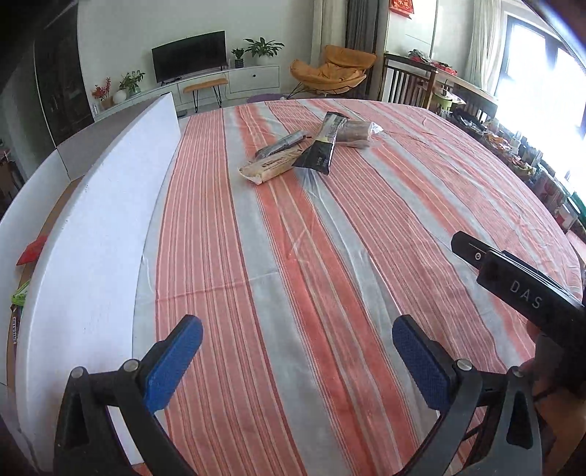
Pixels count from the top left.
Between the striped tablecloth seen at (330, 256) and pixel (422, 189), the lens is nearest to the striped tablecloth seen at (330, 256).
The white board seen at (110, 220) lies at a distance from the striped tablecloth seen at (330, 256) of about 19.4 centimeters.
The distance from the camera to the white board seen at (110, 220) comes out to 13.8 centimeters.
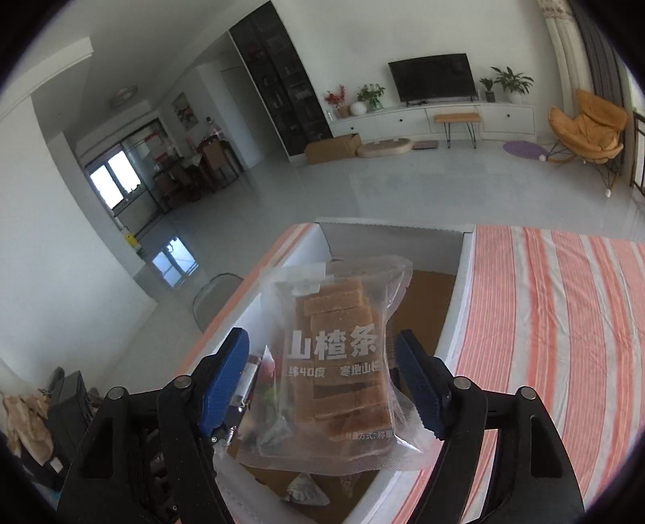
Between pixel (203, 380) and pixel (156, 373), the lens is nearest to pixel (203, 380).
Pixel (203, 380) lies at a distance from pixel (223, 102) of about 452.9 centimeters.
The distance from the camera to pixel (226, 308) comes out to 56.3 centimeters.
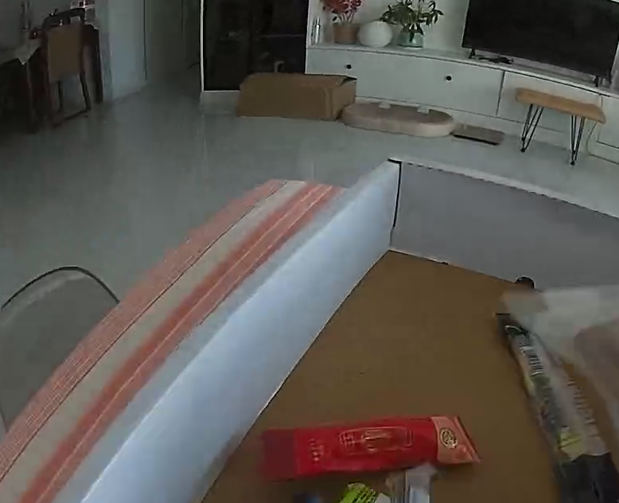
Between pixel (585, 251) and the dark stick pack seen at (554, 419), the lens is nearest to the dark stick pack seen at (554, 419).
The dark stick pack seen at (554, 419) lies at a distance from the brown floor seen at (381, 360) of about 13.3 centimeters.
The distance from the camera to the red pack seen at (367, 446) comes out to 26.2 centimeters.
